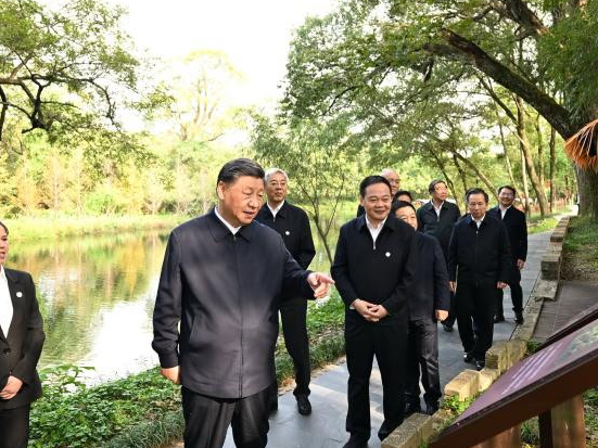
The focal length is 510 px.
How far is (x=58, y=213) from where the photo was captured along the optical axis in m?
31.8

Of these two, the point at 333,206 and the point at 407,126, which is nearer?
the point at 407,126

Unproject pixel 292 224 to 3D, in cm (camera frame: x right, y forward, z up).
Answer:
(-8, 466, -1)

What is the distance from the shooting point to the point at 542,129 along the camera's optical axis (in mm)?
31459

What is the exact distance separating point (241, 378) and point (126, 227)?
34.4 m

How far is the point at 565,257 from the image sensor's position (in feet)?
39.2

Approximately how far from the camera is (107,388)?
5345 mm

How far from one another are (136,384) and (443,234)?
13.7 ft

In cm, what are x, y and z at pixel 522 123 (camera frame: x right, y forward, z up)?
(902, 2289, 412)

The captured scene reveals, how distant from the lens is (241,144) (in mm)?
32988

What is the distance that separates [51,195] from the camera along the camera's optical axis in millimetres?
33013

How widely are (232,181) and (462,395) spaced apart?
266cm

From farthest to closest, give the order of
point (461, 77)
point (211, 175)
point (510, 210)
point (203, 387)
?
point (211, 175)
point (461, 77)
point (510, 210)
point (203, 387)

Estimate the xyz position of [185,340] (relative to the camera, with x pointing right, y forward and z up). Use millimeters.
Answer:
(-553, 2364, -560)

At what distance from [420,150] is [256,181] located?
2133 cm

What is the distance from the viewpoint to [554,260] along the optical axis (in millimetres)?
10550

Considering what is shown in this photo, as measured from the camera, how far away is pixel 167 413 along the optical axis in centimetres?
423

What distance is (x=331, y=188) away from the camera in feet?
69.9

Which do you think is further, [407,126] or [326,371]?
[407,126]

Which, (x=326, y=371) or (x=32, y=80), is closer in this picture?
(x=326, y=371)

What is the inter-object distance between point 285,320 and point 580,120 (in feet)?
32.6

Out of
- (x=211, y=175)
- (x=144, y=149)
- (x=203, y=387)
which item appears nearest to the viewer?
(x=203, y=387)

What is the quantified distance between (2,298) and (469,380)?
342cm
